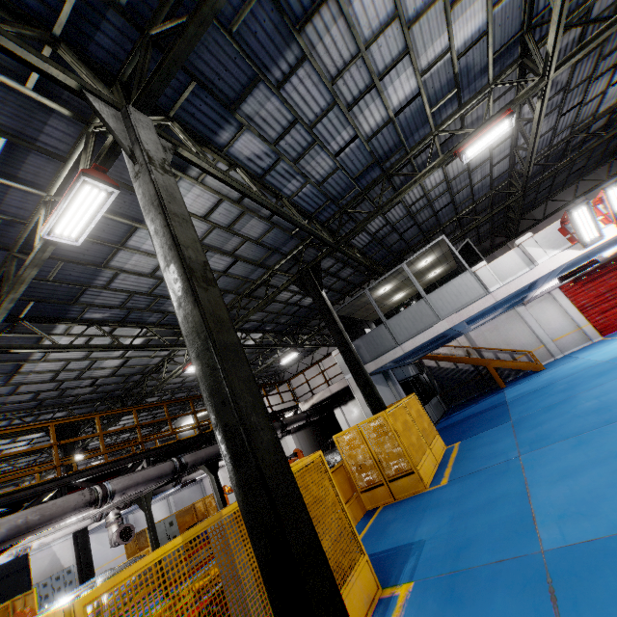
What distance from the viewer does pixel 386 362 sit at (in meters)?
13.5

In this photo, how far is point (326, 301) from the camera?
37.3 ft

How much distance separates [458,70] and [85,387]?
1910 cm

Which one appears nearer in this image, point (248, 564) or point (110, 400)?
point (248, 564)

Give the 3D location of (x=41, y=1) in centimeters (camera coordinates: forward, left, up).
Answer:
(430, 372, 428)

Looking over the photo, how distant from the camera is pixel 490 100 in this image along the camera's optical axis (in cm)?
995

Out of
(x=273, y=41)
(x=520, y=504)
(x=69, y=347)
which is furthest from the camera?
(x=69, y=347)

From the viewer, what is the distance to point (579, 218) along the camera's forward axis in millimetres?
9938

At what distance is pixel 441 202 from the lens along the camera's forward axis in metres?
14.7

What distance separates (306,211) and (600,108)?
14.3m

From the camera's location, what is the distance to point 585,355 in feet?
52.5

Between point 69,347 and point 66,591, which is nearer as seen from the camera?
point 69,347

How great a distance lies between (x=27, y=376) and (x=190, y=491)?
89.0 feet

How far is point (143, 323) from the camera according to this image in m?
12.3

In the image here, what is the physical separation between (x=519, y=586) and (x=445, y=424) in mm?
14118

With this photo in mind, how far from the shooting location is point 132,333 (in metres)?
12.6

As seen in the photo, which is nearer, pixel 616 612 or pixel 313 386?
pixel 616 612

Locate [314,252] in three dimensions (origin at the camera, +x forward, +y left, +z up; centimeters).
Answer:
(1345, -27, 246)

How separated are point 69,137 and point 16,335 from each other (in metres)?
7.25

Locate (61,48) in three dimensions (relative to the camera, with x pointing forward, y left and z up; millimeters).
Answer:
(4598, 3685, 3872)

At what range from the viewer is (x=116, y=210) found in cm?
756

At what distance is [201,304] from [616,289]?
82.3 ft

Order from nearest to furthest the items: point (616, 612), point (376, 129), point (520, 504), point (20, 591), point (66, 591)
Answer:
point (616, 612) → point (520, 504) → point (376, 129) → point (20, 591) → point (66, 591)
